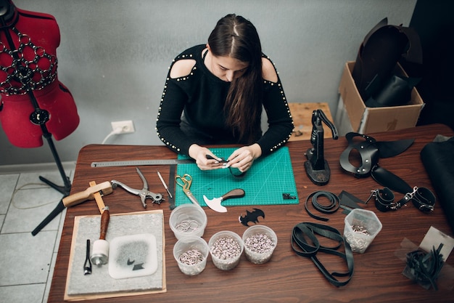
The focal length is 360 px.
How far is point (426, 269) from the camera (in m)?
1.069
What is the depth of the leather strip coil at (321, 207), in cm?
126.9
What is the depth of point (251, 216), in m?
1.226
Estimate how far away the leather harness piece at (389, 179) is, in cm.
136.3
